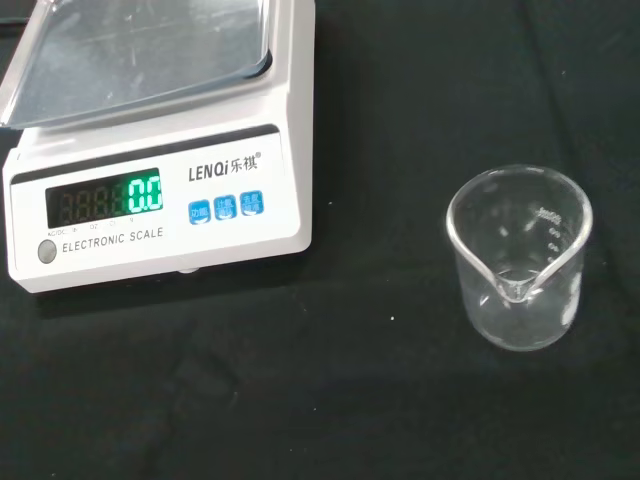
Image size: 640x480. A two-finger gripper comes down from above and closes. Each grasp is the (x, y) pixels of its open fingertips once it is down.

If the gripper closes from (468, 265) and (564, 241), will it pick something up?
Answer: No

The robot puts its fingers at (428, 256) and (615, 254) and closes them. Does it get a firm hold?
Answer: Yes

